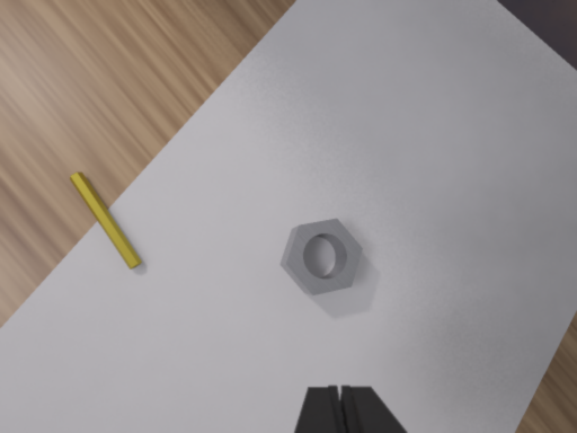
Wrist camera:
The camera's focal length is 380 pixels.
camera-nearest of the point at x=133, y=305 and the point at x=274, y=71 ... The point at x=133, y=305.
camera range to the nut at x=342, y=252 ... 21 cm.
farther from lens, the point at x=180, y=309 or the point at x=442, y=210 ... The point at x=442, y=210.
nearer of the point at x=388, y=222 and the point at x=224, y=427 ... The point at x=224, y=427.
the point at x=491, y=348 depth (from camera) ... 24 cm.
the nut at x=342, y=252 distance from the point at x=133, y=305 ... 12 cm.
